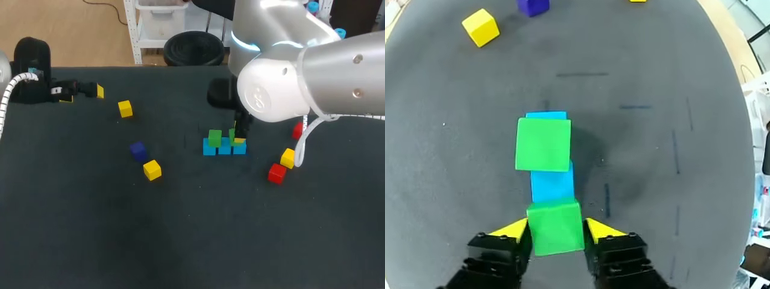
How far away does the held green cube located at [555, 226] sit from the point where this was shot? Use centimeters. 9
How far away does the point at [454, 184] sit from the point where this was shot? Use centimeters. 14
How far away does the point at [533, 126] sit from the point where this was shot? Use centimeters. 10
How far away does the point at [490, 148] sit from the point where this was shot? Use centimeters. 15
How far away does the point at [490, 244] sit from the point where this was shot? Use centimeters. 6
